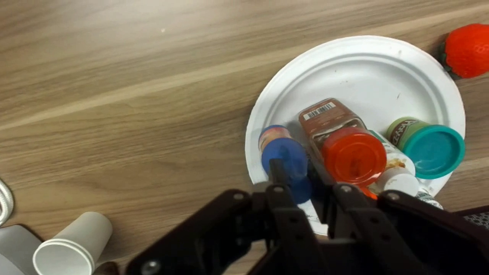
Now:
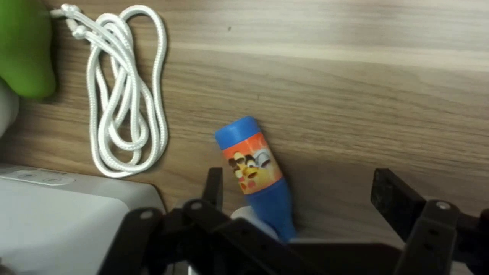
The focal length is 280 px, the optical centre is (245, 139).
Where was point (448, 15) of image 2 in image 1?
[123, 65]
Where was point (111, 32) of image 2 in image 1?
out of view
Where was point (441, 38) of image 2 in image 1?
[127, 79]
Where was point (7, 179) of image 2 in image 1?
out of view
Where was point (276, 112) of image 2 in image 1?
[65, 153]
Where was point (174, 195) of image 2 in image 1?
[37, 224]
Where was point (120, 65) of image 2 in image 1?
out of view
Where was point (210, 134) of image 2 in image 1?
[35, 180]
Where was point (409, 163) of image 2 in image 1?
[153, 155]
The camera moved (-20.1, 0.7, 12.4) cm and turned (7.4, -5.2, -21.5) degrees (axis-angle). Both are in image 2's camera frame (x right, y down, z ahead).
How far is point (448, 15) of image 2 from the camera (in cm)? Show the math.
Match in image 1: (123, 65)
Lens distortion: small
Without the rotation = (123, 65) rotated by (-7.4, 5.2, 21.5) degrees = (182, 71)
Parallax in x = 182 − 448 = -266 px
Pixels from centre = 182 − 245 = -63 px
Depth = (focal length × move right − pixels from centre × move ahead) / parallax = (280 × (-20.1) − (-63) × 12.4) / (-266) = (-5628 − (-781.2)) / (-266) = -4846.8 / (-266) = 18.2 cm
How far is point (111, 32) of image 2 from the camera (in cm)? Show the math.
Match in image 1: out of view, so can't triangulate
Depth ≈ 22.6 cm
